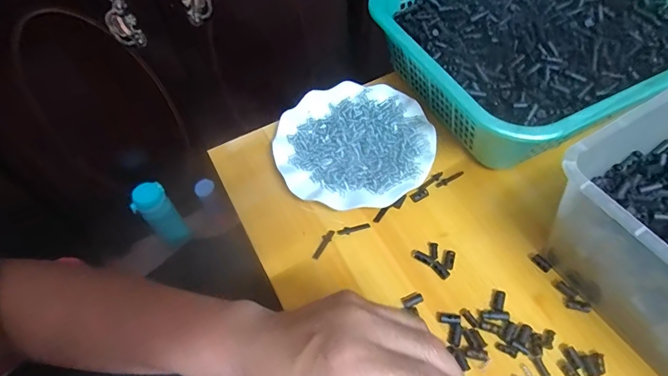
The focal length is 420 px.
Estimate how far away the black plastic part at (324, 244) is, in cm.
44.0
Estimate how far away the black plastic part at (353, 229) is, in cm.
44.6
